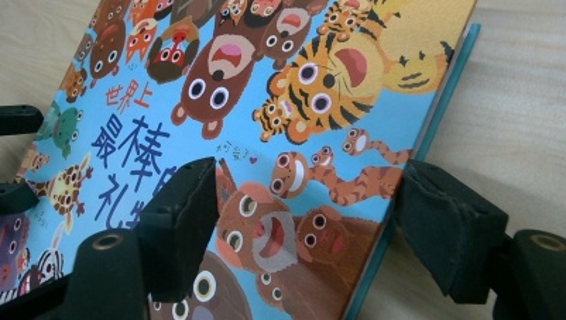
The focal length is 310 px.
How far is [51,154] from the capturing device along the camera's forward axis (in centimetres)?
21.6

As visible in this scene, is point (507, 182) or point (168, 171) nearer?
point (507, 182)

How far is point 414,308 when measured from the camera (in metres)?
0.112

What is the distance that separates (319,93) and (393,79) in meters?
0.029

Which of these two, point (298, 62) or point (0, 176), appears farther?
point (0, 176)

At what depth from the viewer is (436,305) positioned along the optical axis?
0.110 metres

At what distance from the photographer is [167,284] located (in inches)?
2.79

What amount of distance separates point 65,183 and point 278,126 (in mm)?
159

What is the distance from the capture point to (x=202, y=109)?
6.41 inches

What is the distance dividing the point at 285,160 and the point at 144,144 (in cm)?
9.9

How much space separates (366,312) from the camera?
120 mm

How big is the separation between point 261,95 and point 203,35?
0.217 ft

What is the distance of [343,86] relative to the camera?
111 mm

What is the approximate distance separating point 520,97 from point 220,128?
123 mm

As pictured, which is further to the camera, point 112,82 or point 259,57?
point 112,82

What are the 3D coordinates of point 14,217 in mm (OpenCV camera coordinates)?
(-194, 42, 219)

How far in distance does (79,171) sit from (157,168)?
0.226ft

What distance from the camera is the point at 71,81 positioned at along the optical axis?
9.09 inches

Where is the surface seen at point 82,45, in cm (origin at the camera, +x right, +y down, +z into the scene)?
(-15.7, -8.9, 23.6)

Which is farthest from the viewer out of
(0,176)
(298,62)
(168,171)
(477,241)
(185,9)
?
(0,176)

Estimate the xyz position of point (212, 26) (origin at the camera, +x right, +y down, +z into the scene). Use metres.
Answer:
(-0.041, -0.077, 0.174)

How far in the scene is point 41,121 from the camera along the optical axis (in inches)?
9.58

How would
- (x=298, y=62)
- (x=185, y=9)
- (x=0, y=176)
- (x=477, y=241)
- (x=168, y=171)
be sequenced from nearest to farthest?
(x=477, y=241), (x=298, y=62), (x=168, y=171), (x=185, y=9), (x=0, y=176)
